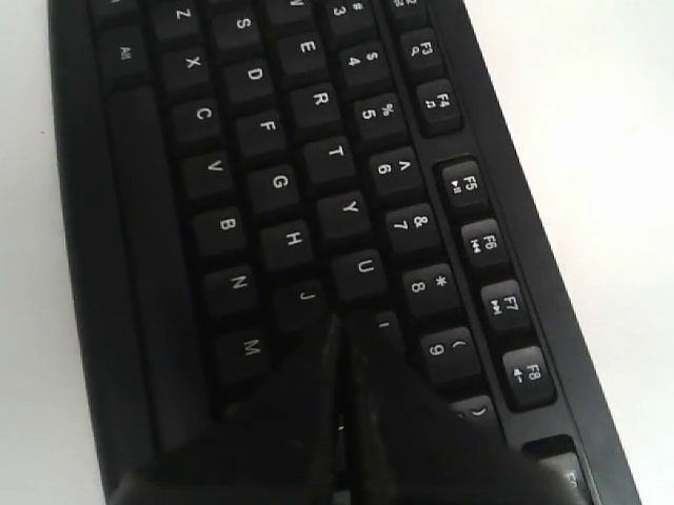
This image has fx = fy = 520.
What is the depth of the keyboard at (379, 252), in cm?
16.1
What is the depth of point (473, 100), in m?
0.167
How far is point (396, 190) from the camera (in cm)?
15.8
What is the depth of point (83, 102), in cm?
17.4
